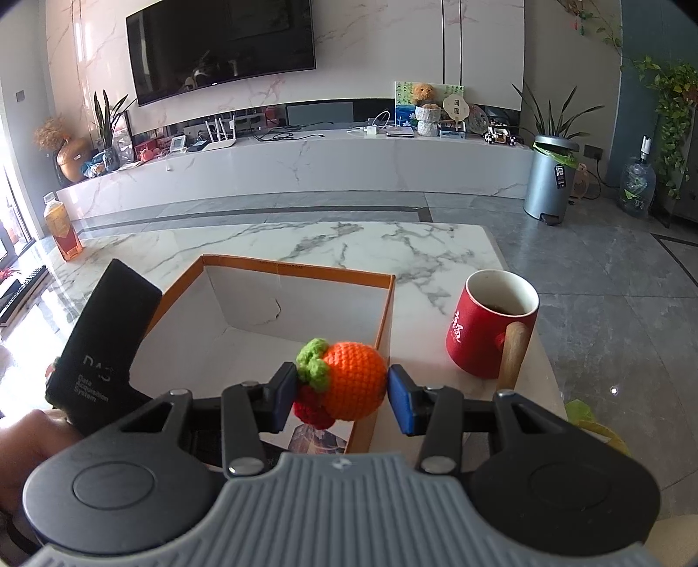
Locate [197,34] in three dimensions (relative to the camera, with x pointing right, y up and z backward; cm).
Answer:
(-83.1, 144.1, -125.2)

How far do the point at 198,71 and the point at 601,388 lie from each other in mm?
2318

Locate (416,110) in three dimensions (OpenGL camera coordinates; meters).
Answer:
(0.375, 0.972, -1.525)

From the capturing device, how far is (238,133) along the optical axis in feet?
5.642

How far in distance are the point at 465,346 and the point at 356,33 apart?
1750mm

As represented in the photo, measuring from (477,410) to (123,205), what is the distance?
2.458m

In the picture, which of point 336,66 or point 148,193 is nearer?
point 336,66

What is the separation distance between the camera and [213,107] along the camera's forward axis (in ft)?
5.398

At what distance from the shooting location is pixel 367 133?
1595 mm

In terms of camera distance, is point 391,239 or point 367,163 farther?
point 367,163

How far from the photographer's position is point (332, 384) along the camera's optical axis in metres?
0.126

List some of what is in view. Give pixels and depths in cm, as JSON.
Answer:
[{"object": "crocheted orange fruit toy", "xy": [353, 378], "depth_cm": 12.5}, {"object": "red mug", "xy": [493, 322], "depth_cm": 27.0}, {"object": "marble table", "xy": [392, 244], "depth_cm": 53.4}]

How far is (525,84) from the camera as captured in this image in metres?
1.372

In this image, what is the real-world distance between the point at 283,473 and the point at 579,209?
212.5cm

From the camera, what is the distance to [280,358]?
0.357 m

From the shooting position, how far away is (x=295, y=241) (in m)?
0.554

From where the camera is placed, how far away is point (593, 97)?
1294mm

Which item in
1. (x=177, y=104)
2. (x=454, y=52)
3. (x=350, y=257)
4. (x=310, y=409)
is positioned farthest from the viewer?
(x=177, y=104)
